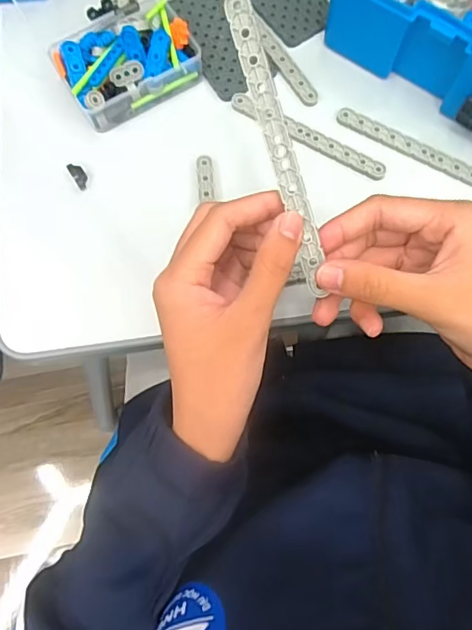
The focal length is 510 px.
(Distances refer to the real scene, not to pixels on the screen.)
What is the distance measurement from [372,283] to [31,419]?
85.9cm

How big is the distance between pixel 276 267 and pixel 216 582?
0.16m

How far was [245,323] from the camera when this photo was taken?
0.24 metres

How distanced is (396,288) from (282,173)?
79mm

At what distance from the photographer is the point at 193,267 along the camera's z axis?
9.71 inches

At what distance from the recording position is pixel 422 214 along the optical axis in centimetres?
24.7

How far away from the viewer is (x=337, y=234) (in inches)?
10.18

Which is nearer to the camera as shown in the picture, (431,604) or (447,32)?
(431,604)

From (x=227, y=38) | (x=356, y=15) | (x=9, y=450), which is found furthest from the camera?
(x=9, y=450)

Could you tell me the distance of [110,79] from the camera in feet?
1.16

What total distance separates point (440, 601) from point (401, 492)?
0.07m

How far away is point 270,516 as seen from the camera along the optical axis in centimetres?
30.3

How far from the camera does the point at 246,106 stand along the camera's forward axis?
1.221 feet

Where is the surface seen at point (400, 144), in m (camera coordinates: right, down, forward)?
(0.120, -0.124, 0.359)

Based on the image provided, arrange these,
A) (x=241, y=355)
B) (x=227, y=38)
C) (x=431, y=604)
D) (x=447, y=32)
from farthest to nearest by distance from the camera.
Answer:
(x=227, y=38), (x=447, y=32), (x=431, y=604), (x=241, y=355)

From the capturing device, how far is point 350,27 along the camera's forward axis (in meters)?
0.36

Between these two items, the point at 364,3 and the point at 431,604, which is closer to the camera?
the point at 431,604

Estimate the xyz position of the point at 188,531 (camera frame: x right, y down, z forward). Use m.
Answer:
(-0.024, 0.108, 0.264)

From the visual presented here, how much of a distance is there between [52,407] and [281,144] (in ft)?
2.74

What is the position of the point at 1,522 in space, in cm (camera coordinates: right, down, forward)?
(-39.2, 34.6, 89.8)

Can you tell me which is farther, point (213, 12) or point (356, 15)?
point (213, 12)

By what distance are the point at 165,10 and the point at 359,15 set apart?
13.9 cm

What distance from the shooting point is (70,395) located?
96.6cm
